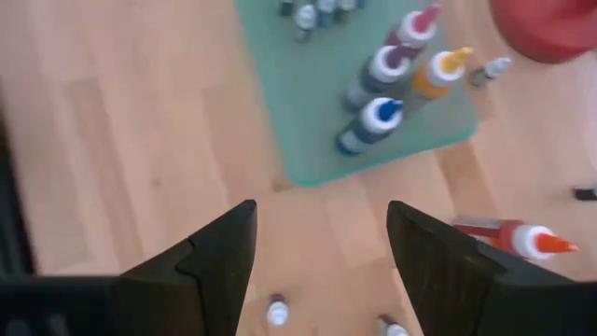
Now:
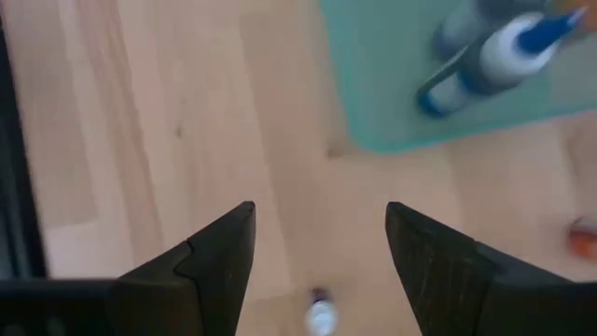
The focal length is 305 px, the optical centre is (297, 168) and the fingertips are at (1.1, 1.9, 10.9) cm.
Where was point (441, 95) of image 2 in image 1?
[348, 141]
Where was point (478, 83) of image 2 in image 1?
[364, 136]
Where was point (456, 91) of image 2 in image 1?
[355, 140]
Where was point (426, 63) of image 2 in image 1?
[339, 115]
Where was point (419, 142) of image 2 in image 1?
[338, 173]
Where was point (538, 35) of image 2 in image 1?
[386, 109]
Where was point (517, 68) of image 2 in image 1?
[381, 127]
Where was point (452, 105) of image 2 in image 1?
[357, 147]
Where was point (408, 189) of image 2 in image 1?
[336, 210]
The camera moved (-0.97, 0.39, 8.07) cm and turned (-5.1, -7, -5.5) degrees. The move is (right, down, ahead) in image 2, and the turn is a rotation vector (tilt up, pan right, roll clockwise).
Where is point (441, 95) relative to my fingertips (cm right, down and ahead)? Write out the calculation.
Same point in image 1: (348, 141)
Lens distortion: small
Without the rotation = (348, 141) rotated by (5.1, 7, 5.5) degrees = (392, 119)
Disparity in x = 392 − 441 = -49 px
Pixels from centre = 392 − 297 = 95 px
Depth = (focal length × move right − pixels from centre × move ahead) ÷ disparity = (305 × (-0.97) − 95 × 8.07) ÷ (-49) = (-295.85 − 766.65) ÷ (-49) = -1062.5 ÷ (-49) = 21.7 cm
Right of the camera = (x − centre x) × depth ÷ focal length = (441 − 297) × 21.7 ÷ 305 = 10.2 cm
Down from the camera = (y − centre y) × depth ÷ focal length = (95 − 168) × 21.7 ÷ 305 = -5.2 cm
From the fingertips = (right, down, depth) − fingertips = (10.2, -5.2, 21.7) − (1.1, 1.9, 10.9) = (9.1, -7.1, 10.8) cm
Would the fingertips close on that exact spot? no
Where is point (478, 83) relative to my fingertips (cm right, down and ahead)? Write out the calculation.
Same point in image 1: (364, 136)
Lens distortion: small
Without the rotation = (364, 136) rotated by (5.1, 7, 5.5) degrees = (410, 115)
Disparity in x = 410 − 478 = -68 px
Pixels from centre = 410 − 297 = 113 px
Depth = (focal length × move right − pixels from centre × move ahead) ÷ disparity = (305 × (-0.97) − 113 × 8.07) ÷ (-68) = (-295.85 − 911.91) ÷ (-68) = -1207.76 ÷ (-68) = 17.8 cm
Right of the camera = (x − centre x) × depth ÷ focal length = (478 − 297) × 17.8 ÷ 305 = 10.6 cm
Down from the camera = (y − centre y) × depth ÷ focal length = (83 − 168) × 17.8 ÷ 305 = -5.0 cm
From the fingertips = (right, down, depth) − fingertips = (10.6, -5.0, 17.8) − (1.1, 1.9, 10.9) = (9.5, -6.9, 6.9) cm
Would the fingertips close on that exact spot? no
